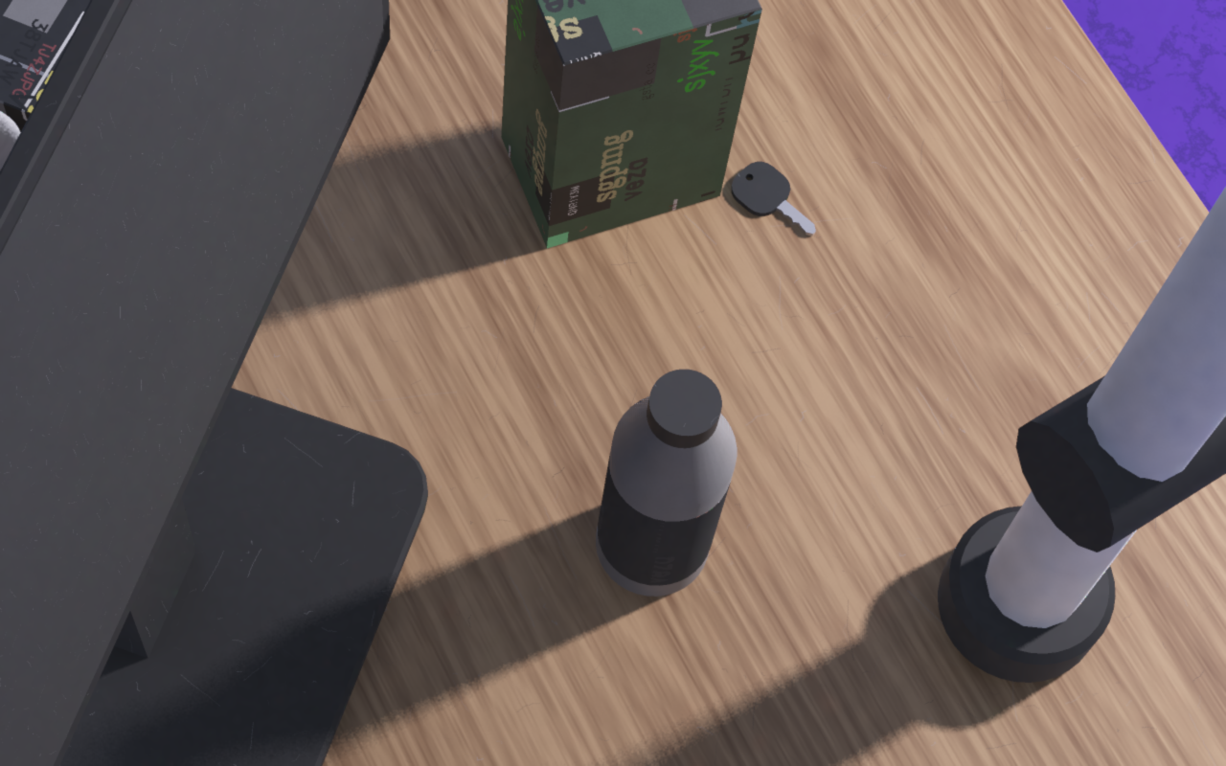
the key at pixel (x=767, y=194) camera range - 116 cm
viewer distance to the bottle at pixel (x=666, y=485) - 96 cm
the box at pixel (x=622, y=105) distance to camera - 104 cm
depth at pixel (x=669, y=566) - 104 cm
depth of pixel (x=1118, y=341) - 115 cm
